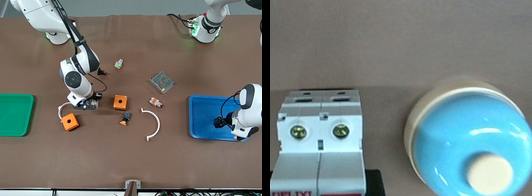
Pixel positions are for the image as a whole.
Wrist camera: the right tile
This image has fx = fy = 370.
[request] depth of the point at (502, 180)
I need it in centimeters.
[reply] 17.8 centimeters.
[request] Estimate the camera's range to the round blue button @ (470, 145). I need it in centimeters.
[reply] 17.8 centimeters.
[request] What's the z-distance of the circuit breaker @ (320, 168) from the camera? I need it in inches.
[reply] 5.7 inches.
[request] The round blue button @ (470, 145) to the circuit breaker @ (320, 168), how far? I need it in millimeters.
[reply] 71 millimeters.
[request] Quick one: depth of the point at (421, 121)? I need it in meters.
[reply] 0.192 meters.
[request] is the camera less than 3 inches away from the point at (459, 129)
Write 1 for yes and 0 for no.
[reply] 0
